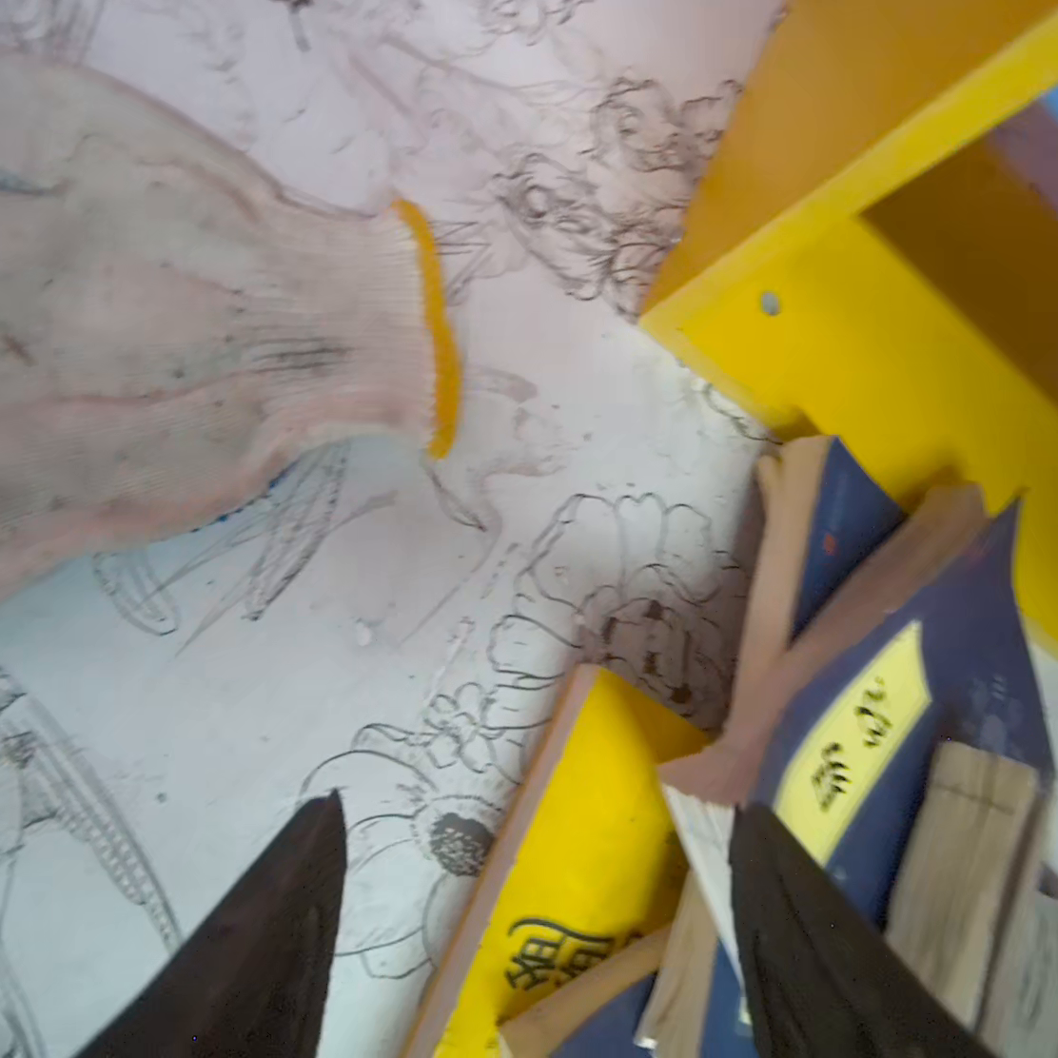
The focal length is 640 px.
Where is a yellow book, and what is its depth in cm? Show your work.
Position in the image: (580, 881)
Endpoints: (489, 856), (654, 930)
Span in the image = √((654 − 489)² + (930 − 856)²) = 181 px
Real span ≈ 5.6 cm
Depth = focal length × real span / span in the image = 640 × 5.6 / 181 = 19.8 cm
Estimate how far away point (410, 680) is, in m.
0.193
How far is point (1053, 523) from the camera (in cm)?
30.7
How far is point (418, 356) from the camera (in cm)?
19.7
